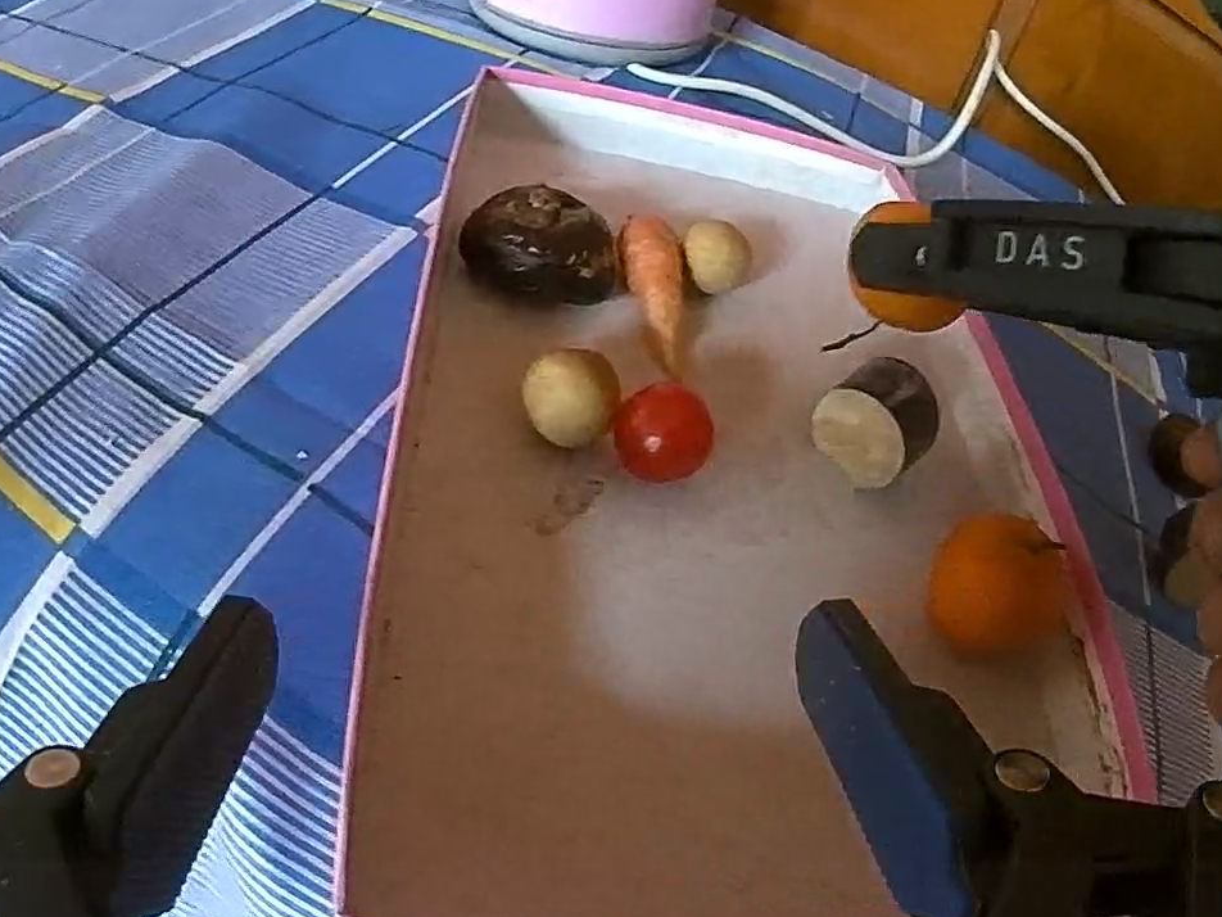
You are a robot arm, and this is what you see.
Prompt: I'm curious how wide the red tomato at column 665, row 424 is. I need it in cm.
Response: 2.6 centimetres.

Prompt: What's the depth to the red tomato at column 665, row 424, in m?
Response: 0.195 metres.

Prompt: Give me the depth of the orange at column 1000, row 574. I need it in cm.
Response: 16.8 centimetres.

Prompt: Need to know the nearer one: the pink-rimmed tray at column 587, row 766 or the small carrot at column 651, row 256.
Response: The pink-rimmed tray.

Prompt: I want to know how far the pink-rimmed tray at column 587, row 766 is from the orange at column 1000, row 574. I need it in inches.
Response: 4.4 inches.

